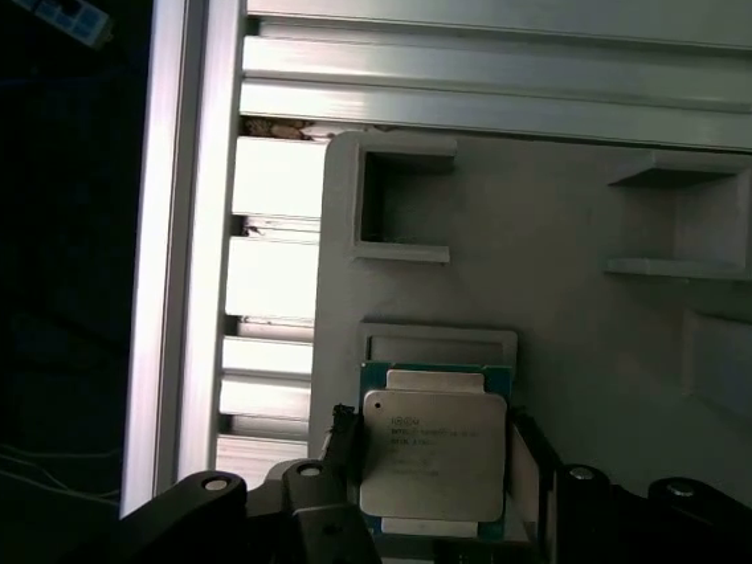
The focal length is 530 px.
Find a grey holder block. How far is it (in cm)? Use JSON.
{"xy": [690, 205], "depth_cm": 18.7}
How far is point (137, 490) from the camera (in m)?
0.208
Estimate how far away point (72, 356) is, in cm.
104.9
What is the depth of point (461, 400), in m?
0.153
